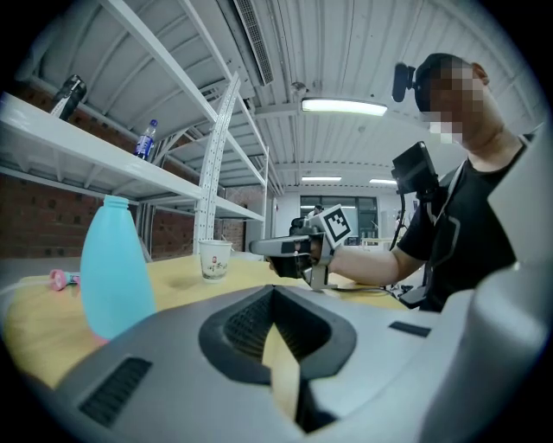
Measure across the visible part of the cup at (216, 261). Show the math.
Physical size ≈ 6.0 cm
Endpoints: (200, 261), (228, 261)
Size in pixels = 228 - 200 = 28 px
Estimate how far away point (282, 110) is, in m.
1.639
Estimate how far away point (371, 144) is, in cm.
234.6
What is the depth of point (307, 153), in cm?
305.1
